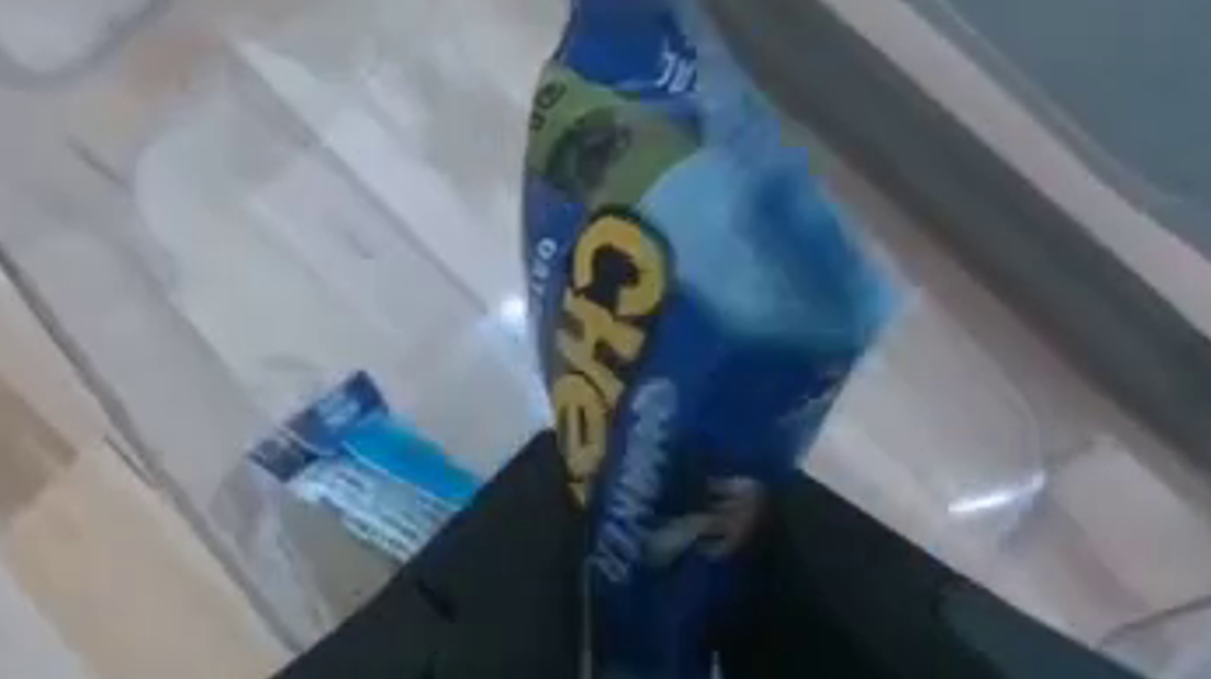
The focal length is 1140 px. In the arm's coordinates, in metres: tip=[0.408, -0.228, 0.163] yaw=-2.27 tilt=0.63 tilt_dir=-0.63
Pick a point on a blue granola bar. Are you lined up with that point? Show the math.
Blue granola bar: pixel (645, 348)
Going straight down, the gripper lands at: (644, 472)
Error right in the image ≈ -0.001 m
Error up in the image ≈ 0.006 m
Image right, in the arm's axes = (cos(yaw), sin(yaw)) = (cos(-2.27), sin(-2.27)) = (-0.644, -0.765)
Image up, in the arm's axes = (-sin(yaw), cos(yaw)) = (0.765, -0.644)
Move = error right * image right + error up * image up = -0.001 * (-0.644, -0.765) + 0.006 * (0.765, -0.644) = (0.005, -0.003) m
Goal = tip + move = (0.408, -0.228) + (0.005, -0.003) = (0.413, -0.231) m
Length of the move = sqrt(0.005^2 + (-0.003)^2) = 0.006 m
Lined up (within 0.02 m)? 0.006 < 0.02, so yes
